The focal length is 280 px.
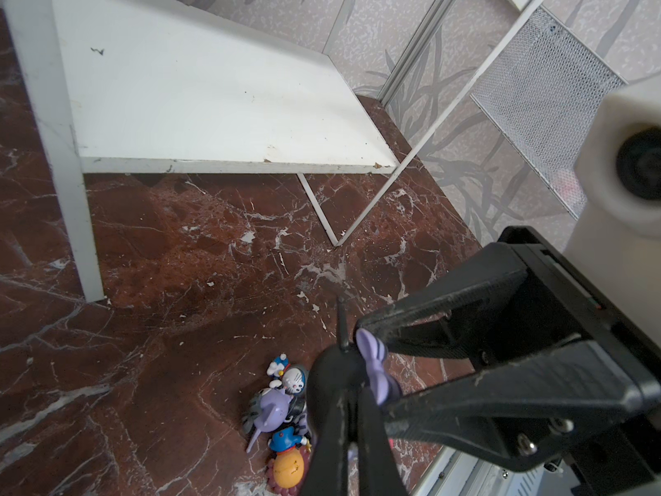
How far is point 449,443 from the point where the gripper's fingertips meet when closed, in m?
0.046

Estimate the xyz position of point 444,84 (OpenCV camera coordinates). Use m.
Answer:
(0.324, -0.431, 0.756)

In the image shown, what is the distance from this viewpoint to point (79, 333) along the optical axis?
0.255 metres

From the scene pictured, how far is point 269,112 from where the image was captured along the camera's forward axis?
0.851 feet

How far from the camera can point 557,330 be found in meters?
0.104

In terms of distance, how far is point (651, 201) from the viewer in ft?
0.237

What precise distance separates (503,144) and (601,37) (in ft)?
0.791

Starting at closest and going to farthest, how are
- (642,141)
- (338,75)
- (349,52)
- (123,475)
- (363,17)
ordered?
(642,141), (123,475), (338,75), (363,17), (349,52)

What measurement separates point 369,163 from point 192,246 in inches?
8.73

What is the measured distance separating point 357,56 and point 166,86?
0.670 m

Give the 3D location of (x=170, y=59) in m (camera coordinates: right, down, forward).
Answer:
(-0.125, -0.140, 0.233)

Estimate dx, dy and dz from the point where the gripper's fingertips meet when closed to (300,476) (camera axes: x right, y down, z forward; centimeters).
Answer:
(-1.4, -0.5, -3.3)

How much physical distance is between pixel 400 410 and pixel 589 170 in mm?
98

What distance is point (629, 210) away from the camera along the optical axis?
0.078 metres

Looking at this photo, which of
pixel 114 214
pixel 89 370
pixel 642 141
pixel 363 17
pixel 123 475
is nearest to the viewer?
pixel 642 141

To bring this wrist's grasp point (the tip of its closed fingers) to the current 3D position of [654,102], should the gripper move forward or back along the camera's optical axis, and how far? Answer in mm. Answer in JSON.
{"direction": "back", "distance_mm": 29}

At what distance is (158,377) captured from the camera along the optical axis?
26.1 centimetres

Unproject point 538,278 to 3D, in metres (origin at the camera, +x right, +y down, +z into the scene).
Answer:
(0.089, 0.012, 0.111)

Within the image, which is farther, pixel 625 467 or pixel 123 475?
pixel 123 475

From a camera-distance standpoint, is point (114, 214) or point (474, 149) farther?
point (474, 149)

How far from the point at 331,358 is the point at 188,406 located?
8.51 inches

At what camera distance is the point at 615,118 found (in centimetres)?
7.4

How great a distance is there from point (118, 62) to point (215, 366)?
0.244 metres

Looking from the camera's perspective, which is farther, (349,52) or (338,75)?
(349,52)

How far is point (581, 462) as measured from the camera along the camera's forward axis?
10.5 cm

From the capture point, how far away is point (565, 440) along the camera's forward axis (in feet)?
0.311

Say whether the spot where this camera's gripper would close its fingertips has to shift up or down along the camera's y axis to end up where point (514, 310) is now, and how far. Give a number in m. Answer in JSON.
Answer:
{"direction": "up", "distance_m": 0.023}
